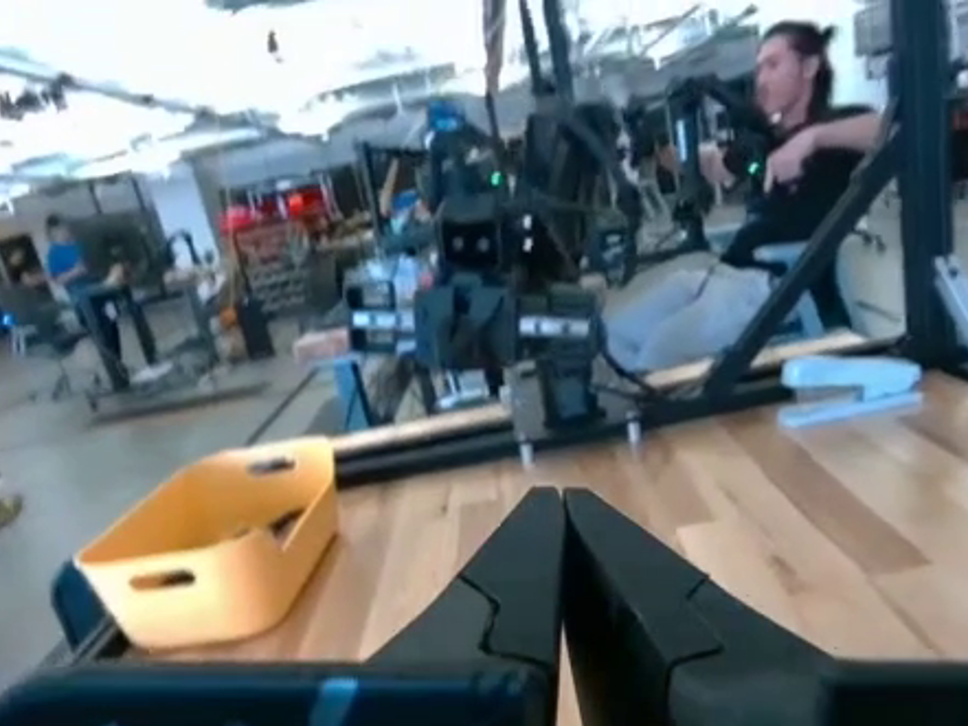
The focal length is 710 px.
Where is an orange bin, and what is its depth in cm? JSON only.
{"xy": [200, 562], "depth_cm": 46.5}
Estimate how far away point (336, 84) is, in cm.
484.7
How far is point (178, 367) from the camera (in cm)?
516.3
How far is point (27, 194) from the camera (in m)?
4.75
